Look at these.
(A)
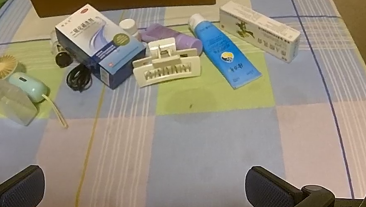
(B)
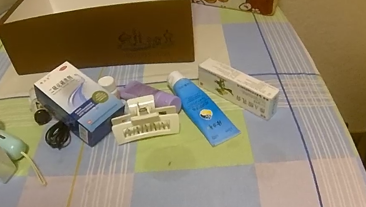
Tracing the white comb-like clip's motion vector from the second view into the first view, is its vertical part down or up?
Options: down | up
up
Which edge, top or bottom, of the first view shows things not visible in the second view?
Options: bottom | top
bottom
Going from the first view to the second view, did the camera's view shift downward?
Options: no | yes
no
